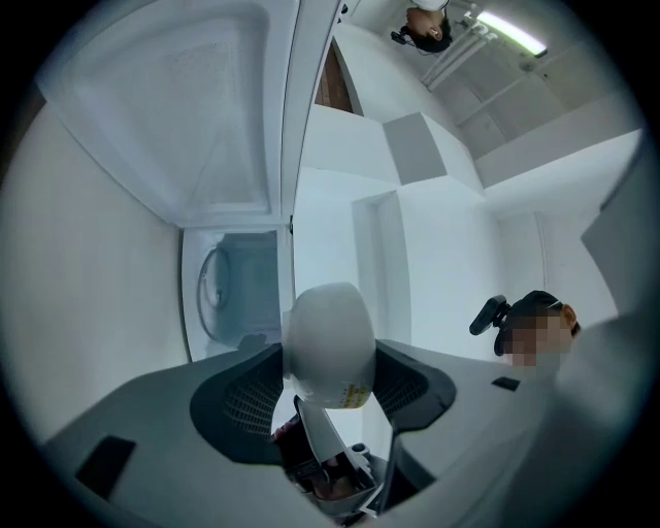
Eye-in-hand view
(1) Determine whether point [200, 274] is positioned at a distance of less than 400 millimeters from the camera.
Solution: yes
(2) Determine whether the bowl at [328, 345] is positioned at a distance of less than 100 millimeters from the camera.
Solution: yes
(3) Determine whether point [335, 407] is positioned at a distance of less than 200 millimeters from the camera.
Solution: yes
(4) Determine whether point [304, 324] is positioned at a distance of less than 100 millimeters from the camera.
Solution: yes
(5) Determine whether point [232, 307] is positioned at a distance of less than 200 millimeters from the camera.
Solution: no
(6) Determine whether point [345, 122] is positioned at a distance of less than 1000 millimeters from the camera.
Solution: yes
